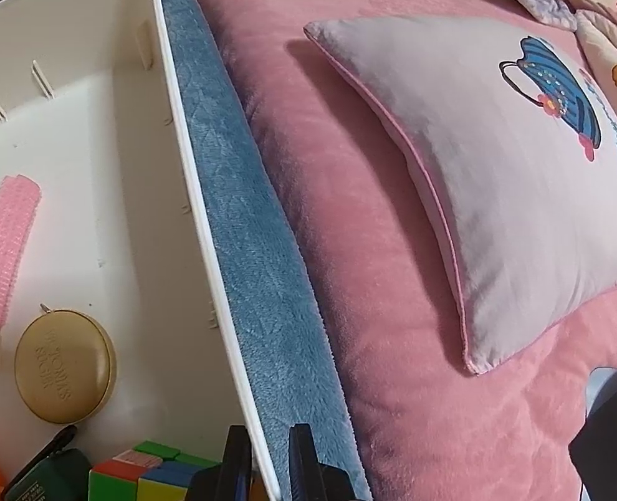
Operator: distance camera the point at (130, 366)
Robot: The point at (130, 366) sits about 157 millimetres away.
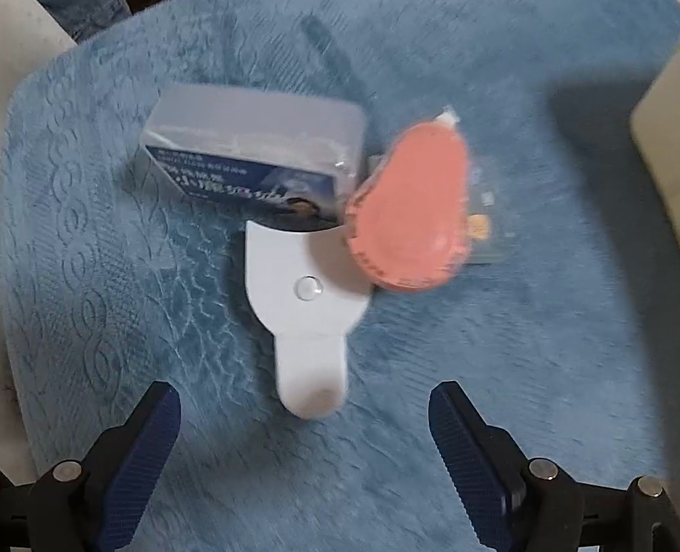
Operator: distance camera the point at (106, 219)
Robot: The point at (106, 219) sits about 195 millimetres away.
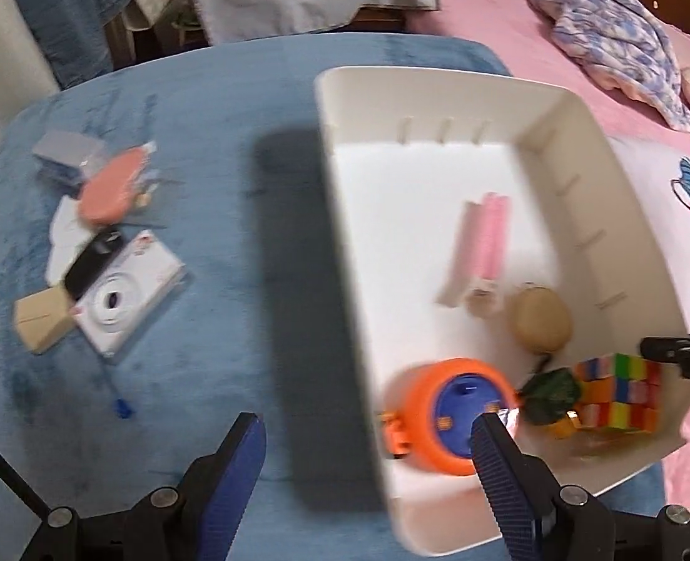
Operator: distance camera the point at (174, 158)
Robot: The point at (174, 158) sits about 319 millimetres away.
